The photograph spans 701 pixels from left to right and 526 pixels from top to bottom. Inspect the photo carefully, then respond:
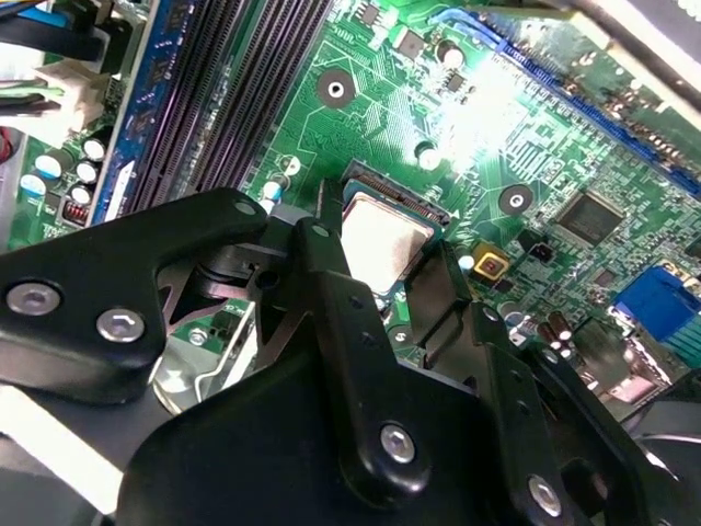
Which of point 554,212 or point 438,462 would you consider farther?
point 554,212

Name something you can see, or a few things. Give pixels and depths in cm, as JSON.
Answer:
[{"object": "cpu", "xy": [378, 247], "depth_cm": 15.1}]

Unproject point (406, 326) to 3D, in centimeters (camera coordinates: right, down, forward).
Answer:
(2.5, 2.8, 18.6)

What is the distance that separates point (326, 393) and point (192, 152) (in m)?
0.10

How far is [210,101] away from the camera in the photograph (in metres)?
0.14

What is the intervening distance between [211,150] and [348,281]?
3.03 inches

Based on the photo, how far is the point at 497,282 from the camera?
175 mm

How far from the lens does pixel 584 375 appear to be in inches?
7.70

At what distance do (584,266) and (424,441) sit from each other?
0.449 feet

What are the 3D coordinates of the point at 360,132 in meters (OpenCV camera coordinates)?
(0.004, -0.042, 0.142)

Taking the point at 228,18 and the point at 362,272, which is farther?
the point at 362,272

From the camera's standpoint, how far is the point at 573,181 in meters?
0.15

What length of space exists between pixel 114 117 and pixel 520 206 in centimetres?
14.2

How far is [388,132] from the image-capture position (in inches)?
5.61

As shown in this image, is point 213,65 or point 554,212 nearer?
point 213,65

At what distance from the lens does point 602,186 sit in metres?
0.15

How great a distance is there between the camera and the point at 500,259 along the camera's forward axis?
0.16 metres

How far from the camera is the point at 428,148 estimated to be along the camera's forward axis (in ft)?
0.47
